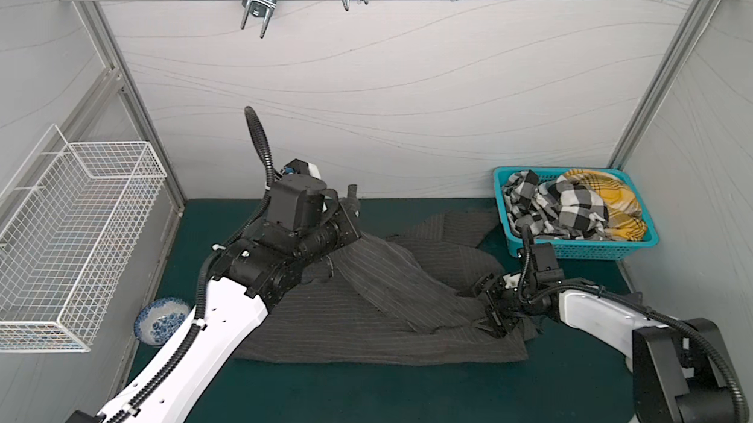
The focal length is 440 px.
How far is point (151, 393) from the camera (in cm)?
41.6
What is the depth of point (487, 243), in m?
1.14
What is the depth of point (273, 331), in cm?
96.5
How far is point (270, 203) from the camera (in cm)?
53.6
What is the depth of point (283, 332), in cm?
96.3
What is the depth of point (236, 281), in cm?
49.7
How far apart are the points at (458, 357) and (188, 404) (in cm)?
60.4
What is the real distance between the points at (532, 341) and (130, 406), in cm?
80.4
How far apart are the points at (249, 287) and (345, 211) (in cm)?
20.6
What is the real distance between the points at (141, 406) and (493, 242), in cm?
91.1
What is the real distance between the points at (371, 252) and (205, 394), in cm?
39.3
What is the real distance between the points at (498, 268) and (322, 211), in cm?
64.8
